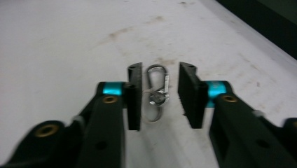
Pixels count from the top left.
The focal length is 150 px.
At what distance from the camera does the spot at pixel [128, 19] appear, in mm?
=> 205 mm
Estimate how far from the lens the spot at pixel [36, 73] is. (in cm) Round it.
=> 16 cm
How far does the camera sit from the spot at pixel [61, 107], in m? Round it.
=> 0.14 m
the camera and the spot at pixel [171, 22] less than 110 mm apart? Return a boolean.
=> false
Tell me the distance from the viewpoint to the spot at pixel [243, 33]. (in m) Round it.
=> 0.19 m
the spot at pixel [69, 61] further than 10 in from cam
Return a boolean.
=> false
